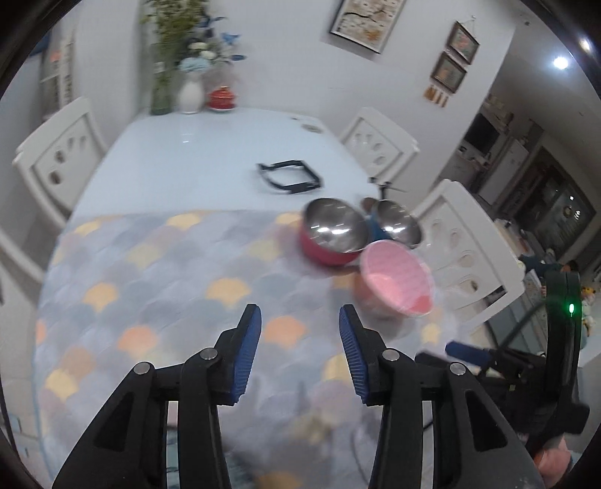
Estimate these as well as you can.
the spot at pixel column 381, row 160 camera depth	28 in
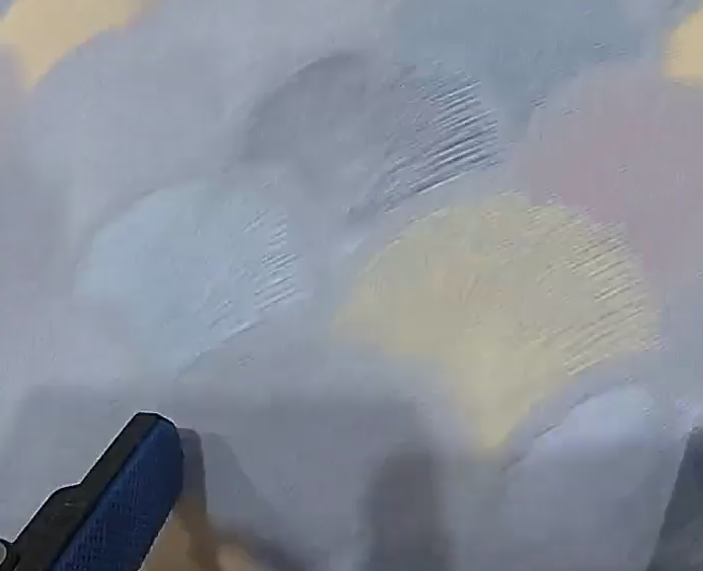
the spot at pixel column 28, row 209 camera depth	6 in
